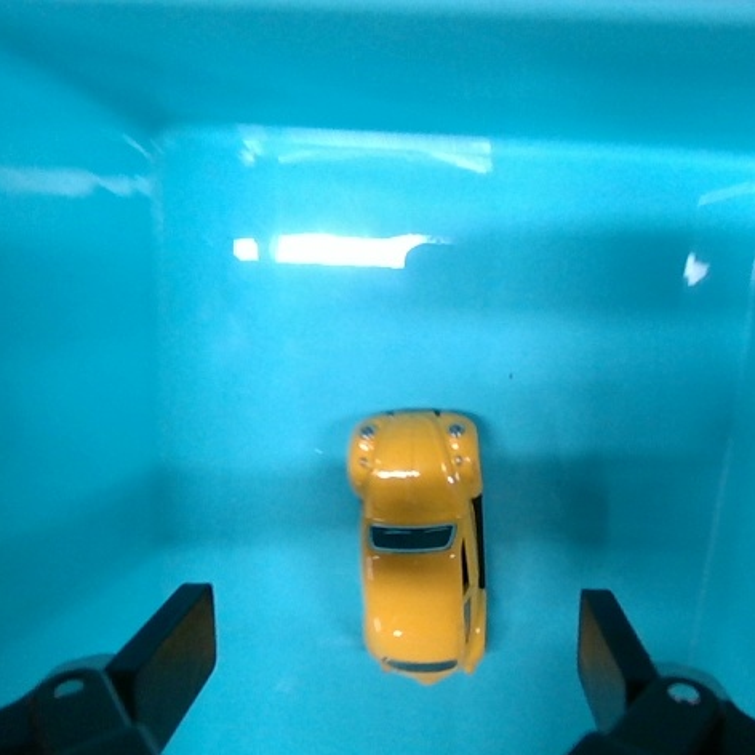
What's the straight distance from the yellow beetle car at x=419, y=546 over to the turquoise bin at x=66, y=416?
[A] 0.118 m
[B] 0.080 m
A
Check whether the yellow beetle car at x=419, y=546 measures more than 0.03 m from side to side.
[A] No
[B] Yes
B
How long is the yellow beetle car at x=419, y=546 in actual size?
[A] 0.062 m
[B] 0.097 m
B
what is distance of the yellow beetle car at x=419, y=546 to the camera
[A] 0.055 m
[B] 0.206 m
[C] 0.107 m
B
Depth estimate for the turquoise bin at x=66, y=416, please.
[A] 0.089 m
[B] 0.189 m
B
